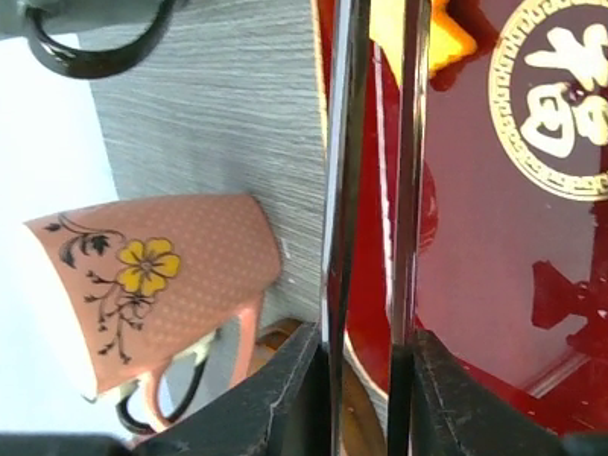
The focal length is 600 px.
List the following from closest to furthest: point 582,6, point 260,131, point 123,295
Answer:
point 582,6 → point 123,295 → point 260,131

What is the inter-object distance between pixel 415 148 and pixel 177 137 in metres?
0.26

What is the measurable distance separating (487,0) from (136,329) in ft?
0.60

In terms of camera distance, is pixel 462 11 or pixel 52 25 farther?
pixel 52 25

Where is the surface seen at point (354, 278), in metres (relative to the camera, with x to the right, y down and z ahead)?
(0.020, 0.020, 0.233)

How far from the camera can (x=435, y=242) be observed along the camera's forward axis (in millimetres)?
205

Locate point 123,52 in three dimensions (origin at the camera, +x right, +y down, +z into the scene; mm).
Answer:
(-72, -71, 255)

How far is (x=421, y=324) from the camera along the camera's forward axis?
0.23 meters

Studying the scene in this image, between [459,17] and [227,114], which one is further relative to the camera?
[227,114]

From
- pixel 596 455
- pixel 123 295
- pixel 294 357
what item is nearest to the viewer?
pixel 596 455

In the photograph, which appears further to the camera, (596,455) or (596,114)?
(596,114)

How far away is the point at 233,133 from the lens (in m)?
0.31

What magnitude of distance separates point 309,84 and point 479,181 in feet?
0.30

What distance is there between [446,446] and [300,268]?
0.22 meters

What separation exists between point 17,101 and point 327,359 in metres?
0.47

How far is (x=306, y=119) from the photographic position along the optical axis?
0.819ft

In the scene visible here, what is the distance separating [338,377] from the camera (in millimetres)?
122

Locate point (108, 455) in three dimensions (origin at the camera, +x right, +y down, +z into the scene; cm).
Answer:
(-1.1, 1.3, 3.5)

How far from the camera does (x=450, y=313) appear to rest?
0.684 feet

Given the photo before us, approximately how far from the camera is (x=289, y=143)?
0.27 meters

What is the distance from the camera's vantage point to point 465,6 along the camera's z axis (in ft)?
0.54

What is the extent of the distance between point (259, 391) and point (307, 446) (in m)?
0.01

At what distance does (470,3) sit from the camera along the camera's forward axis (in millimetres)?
164
